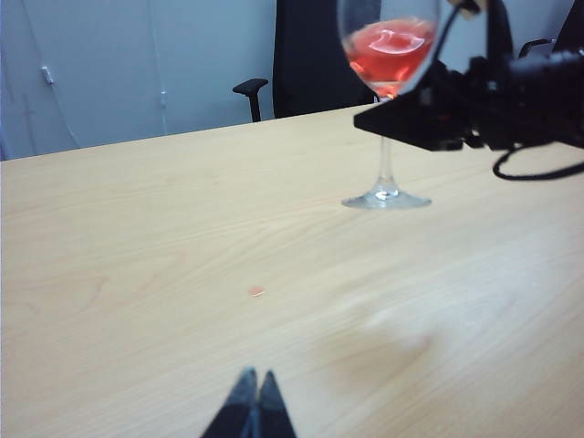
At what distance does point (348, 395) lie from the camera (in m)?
0.269

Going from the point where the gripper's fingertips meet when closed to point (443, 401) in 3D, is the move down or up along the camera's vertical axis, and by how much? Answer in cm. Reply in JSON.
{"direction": "down", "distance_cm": 7.8}

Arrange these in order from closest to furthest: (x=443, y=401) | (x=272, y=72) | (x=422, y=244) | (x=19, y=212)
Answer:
1. (x=443, y=401)
2. (x=422, y=244)
3. (x=19, y=212)
4. (x=272, y=72)

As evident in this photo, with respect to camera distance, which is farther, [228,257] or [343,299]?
[228,257]

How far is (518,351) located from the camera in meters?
0.303

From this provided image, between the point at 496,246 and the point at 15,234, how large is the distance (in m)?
0.498

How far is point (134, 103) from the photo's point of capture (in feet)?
5.716

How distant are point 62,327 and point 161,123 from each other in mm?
1651

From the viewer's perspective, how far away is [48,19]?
58.14 inches

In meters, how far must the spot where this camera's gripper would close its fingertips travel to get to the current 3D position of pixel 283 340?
0.221

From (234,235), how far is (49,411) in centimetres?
22.5

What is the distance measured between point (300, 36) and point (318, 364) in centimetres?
173.1

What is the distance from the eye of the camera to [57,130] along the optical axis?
64.82 inches

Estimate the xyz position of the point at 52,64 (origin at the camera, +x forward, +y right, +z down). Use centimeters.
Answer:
(154.3, -91.8, -57.9)

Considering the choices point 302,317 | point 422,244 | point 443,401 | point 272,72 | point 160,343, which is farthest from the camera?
point 272,72

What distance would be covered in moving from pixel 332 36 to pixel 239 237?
5.040 ft

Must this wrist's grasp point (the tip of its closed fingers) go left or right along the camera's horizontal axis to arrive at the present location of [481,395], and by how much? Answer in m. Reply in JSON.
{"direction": "right", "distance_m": 0.127}

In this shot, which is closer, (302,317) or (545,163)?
(302,317)

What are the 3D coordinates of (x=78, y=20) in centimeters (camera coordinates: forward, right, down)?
(152.3, -81.3, -73.2)

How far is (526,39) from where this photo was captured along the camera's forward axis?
271.5 centimetres

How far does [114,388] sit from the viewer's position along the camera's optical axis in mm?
273

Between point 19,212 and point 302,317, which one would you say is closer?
point 302,317

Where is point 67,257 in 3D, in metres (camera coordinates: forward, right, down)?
(0.399, -0.222, 0.036)

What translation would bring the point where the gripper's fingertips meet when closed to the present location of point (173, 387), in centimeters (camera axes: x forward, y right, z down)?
(17.8, -7.3, 7.2)

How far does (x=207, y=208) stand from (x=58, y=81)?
1446 millimetres

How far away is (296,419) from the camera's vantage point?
254 mm

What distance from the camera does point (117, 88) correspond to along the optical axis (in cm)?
168.4
